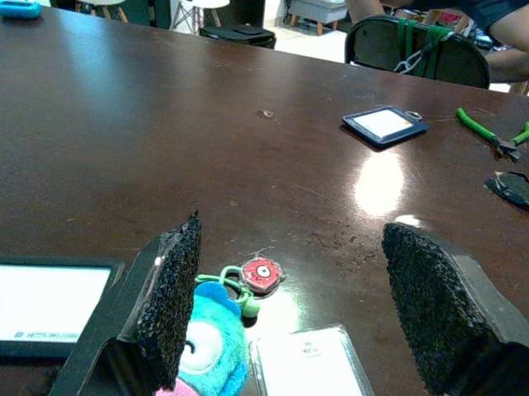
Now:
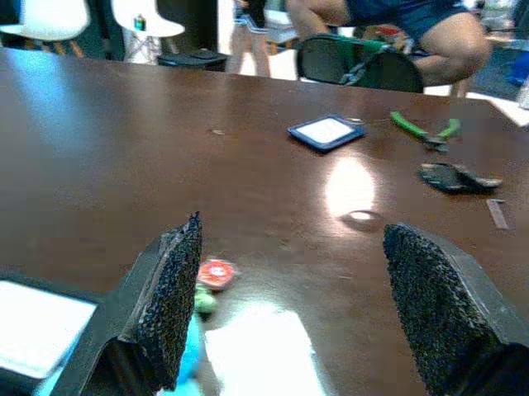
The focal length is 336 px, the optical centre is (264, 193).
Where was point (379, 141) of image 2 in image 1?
[441, 140]
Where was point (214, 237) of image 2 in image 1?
[257, 230]
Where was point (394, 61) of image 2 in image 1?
[459, 51]
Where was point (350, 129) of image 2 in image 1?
[410, 124]
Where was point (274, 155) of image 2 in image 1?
[324, 145]
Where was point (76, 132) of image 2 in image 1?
[120, 101]
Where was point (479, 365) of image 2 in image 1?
on the gripper
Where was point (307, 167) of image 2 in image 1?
[360, 162]
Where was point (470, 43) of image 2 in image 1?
out of view
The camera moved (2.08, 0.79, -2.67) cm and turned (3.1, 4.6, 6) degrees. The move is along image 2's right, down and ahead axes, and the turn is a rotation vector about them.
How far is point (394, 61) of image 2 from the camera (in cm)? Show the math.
Match in image 1: (459, 51)
Lens distortion: small
Without the rotation = (459, 51) rotated by (-3.1, -4.6, -6) degrees = (407, 60)
Disparity in x = 407 - 394 = 13 px
Pixels from centre = 407 - 264 = 143 px
Depth = (focal length * move right - pixels from centre * move ahead) / disparity = (336 * 2.08 - 143 * (-2.67)) / 13 = (698.88 - (-381.81)) / 13 = 1080.69 / 13 = 83.1 cm
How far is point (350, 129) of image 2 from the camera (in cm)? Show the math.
Match in image 1: (410, 124)
Lens distortion: small
Without the rotation = (410, 124) rotated by (-3.1, -4.6, -6) degrees = (371, 132)
Disparity in x = 371 - 350 = 21 px
Pixels from centre = 371 - 264 = 107 px
Depth = (focal length * move right - pixels from centre * move ahead) / disparity = (336 * 2.08 - 107 * (-2.67)) / 21 = (698.88 - (-285.69)) / 21 = 984.57 / 21 = 46.9 cm
